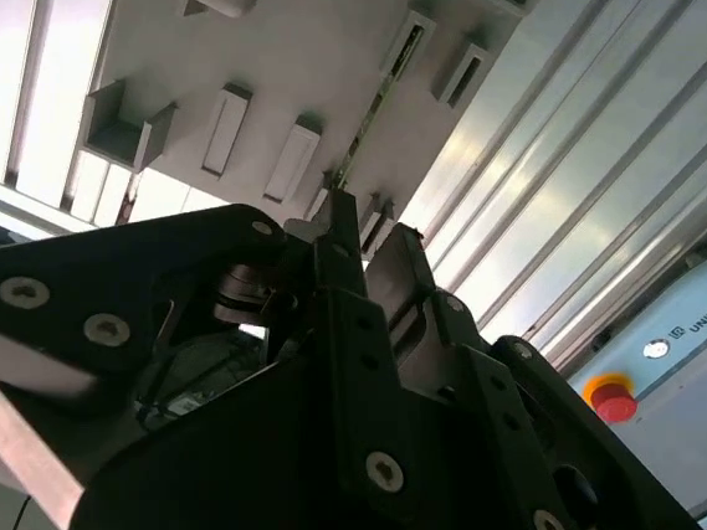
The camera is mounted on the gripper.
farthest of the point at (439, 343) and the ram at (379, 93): ram at (379, 93)
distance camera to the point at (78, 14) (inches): 10.9
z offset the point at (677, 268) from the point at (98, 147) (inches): 3.0
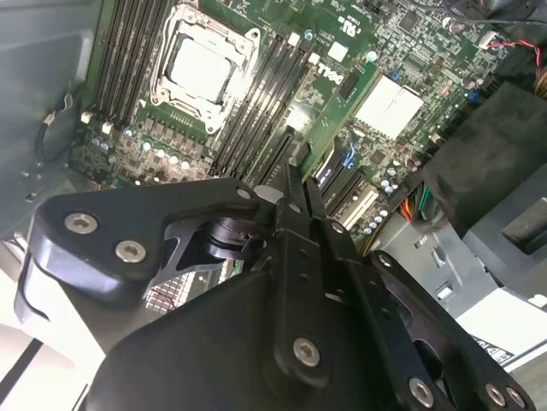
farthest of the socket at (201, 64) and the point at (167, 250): socket at (201, 64)
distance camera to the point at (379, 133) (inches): 12.4
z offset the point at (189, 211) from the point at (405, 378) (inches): 1.1
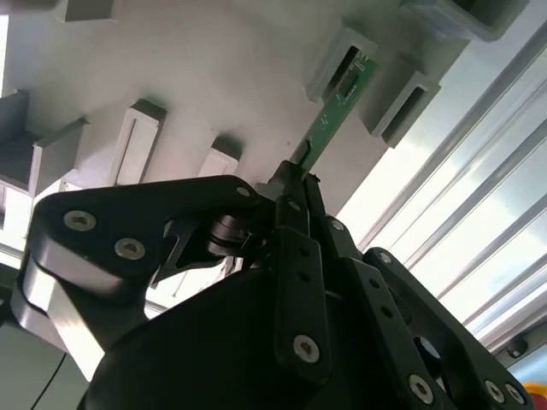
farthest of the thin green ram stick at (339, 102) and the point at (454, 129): point at (454, 129)
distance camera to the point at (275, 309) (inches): 2.8
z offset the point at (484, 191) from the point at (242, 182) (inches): 3.5
